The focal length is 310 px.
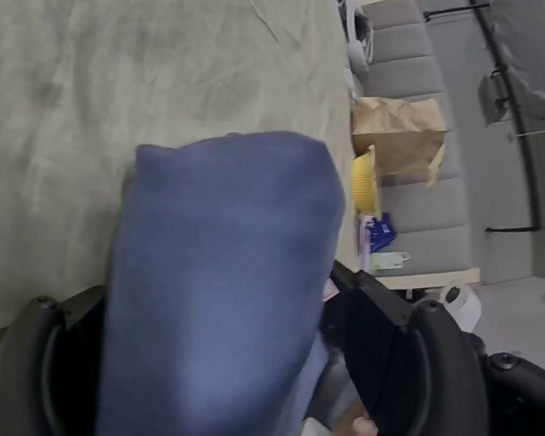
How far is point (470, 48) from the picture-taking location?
5353mm

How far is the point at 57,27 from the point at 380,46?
122.1 cm

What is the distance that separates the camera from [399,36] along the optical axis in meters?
0.99

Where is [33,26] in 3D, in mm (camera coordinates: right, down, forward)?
(-76, -58, 63)

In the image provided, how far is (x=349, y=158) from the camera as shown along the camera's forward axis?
696 mm

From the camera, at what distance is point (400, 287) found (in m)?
0.91

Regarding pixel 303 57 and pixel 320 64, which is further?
pixel 320 64

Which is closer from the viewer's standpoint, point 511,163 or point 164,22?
point 164,22

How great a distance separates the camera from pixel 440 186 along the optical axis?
933 millimetres

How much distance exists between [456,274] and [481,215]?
549.9cm

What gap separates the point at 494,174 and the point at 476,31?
3.40 meters

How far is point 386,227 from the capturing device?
926 millimetres

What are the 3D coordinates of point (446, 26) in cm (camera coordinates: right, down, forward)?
(431.3, -426.4, 556.4)

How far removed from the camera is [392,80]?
1.00 m

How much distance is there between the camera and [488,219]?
5066mm

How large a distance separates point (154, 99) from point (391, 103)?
0.73 m

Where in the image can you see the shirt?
(221, 243)

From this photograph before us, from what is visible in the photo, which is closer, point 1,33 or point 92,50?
point 1,33
